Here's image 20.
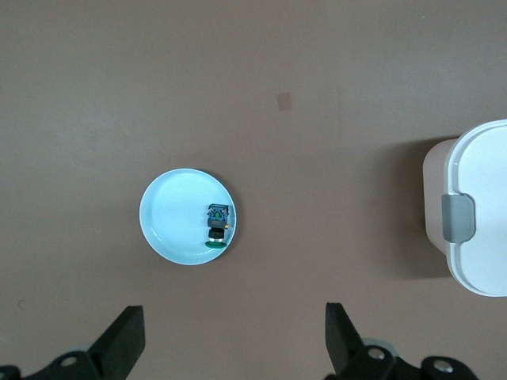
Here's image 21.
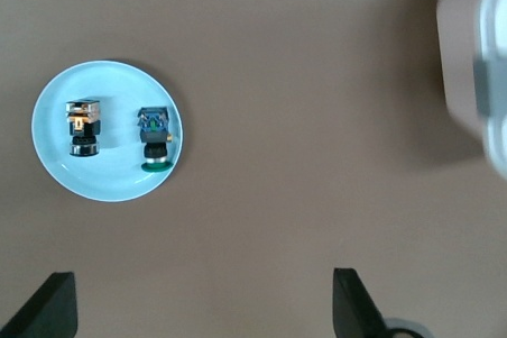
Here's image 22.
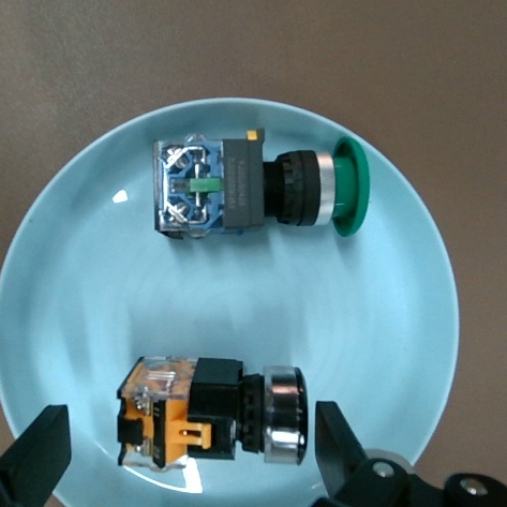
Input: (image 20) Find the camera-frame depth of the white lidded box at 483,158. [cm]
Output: 38.4
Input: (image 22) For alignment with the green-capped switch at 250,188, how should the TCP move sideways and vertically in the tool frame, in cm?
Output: right by 2.1, up by 8.7
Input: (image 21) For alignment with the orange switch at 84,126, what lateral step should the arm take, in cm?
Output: left by 16.8
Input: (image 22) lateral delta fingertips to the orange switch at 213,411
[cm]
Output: right by 0.7
